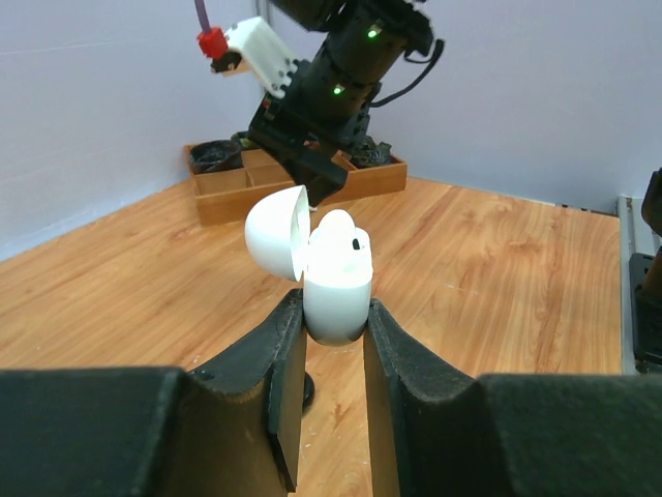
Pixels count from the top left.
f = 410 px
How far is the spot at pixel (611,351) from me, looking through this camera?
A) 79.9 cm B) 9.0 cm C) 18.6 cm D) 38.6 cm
D) 38.6 cm
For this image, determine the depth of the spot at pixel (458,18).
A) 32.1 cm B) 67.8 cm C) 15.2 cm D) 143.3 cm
B) 67.8 cm
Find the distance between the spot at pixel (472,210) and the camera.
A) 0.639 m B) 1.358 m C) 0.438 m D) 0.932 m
A) 0.639 m
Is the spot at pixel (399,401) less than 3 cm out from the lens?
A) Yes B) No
B) No
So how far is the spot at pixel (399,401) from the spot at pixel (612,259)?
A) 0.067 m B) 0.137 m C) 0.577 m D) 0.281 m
C) 0.577 m
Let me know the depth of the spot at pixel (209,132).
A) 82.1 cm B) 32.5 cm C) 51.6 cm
A) 82.1 cm
